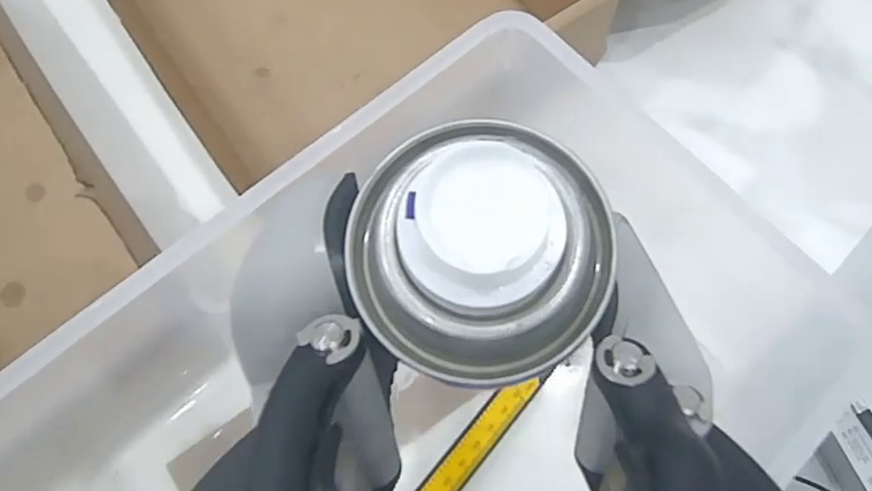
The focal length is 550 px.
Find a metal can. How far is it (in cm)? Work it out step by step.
Location: (483, 238)
Edges: (345, 254), (615, 254)
Size in pixels = 615 − 345 = 270 px
Physical size ≈ 4.9 cm
Distance = focal length × physical size ÷ size in pixels = 550 × 4.9 ÷ 270 = 10.0 cm
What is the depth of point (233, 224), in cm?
19.6
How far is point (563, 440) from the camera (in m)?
0.26
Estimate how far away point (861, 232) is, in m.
0.31
